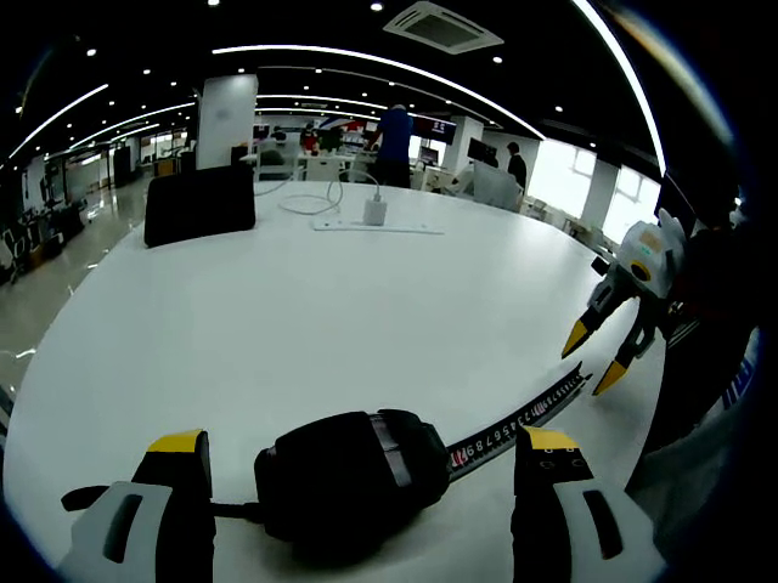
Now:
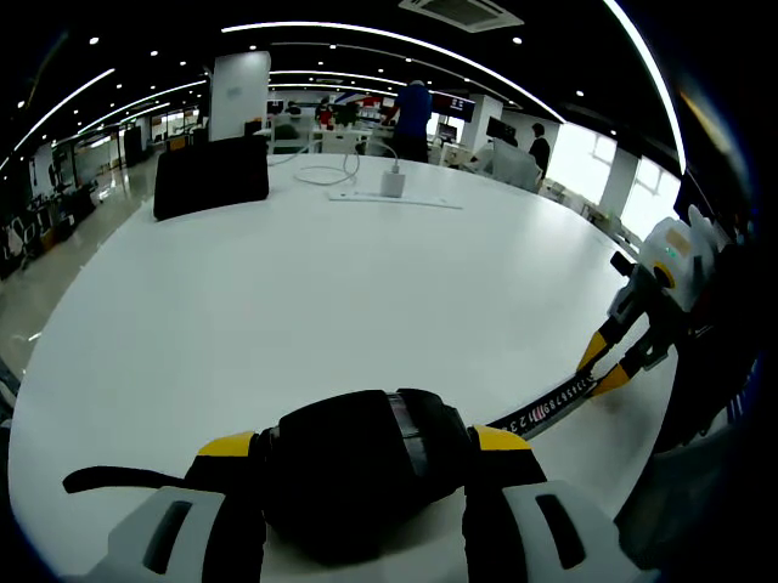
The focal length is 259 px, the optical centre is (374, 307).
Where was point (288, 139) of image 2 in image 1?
[274, 164]
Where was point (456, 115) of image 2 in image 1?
[438, 138]
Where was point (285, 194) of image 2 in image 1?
[271, 224]
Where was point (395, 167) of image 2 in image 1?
[377, 195]
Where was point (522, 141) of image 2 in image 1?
[501, 161]
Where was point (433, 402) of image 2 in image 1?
[411, 420]
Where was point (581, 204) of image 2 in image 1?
[563, 219]
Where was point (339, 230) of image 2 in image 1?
[324, 260]
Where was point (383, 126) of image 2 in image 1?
[366, 151]
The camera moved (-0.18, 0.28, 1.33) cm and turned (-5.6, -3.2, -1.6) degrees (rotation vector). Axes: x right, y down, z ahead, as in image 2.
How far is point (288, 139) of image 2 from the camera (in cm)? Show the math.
In image 1: (274, 164)
Lens distortion: too large to triangulate
Depth ≈ 228.4 cm
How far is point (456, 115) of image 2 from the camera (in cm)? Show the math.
In image 1: (438, 138)
Lens distortion: too large to triangulate
Depth ≈ 301.3 cm
